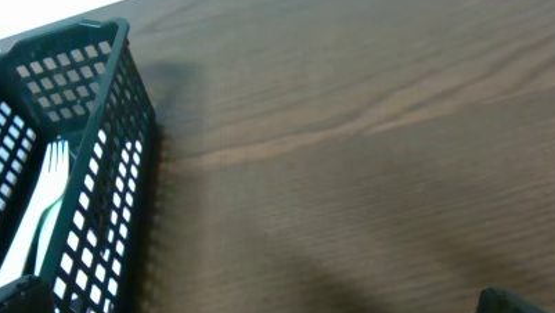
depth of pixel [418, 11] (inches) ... 15.4
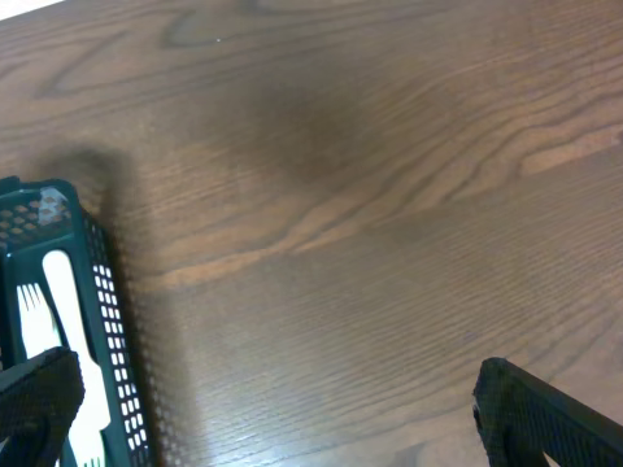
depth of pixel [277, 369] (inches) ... 14.0
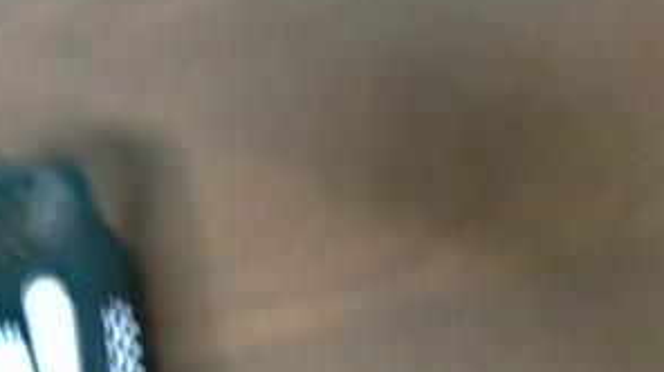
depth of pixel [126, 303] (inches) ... 15.7
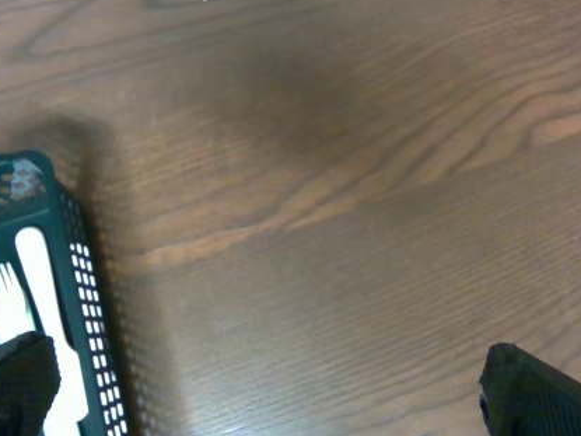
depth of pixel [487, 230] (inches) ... 15.0
